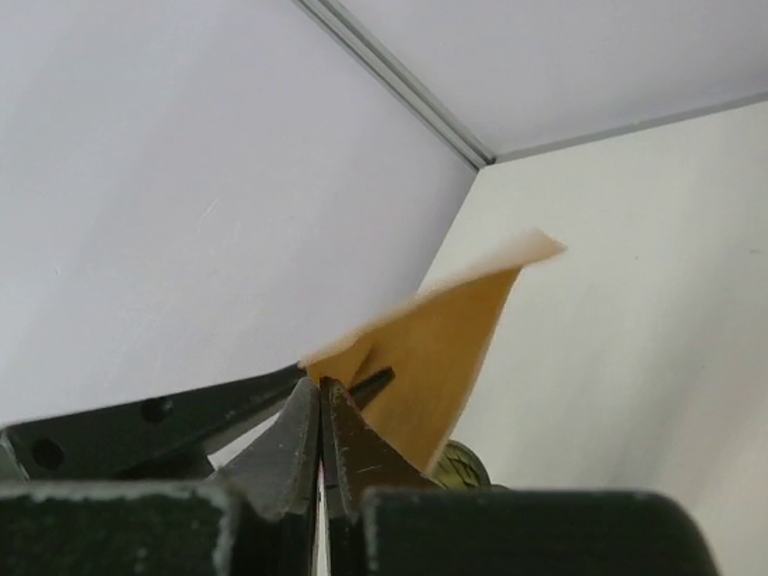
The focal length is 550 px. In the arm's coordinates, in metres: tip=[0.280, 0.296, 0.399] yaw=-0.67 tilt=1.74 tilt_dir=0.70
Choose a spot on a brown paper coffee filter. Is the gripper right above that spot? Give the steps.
Brown paper coffee filter: at (433, 339)
Spot straight below the gripper: below the picture
Error right in the picture ~ 0.012 m
Error up in the picture ~ 0.046 m
Picture right, in the arm's axes = (cos(yaw), sin(yaw)) = (cos(-0.67), sin(-0.67)) = (0.784, -0.621)
Picture up, in the arm's axes = (-sin(yaw), cos(yaw)) = (0.621, 0.784)
Move = error right * picture right + error up * picture up = 0.012 * (0.784, -0.621) + 0.046 * (0.621, 0.784) = (0.038, 0.029) m
Target = tip + move = (0.280, 0.296) + (0.038, 0.029) = (0.318, 0.325) m
Distance to move = sqrt(0.038**2 + 0.029**2) = 0.048 m
Lined up (within 0.02 m)? 0.048 >= 0.02, so no
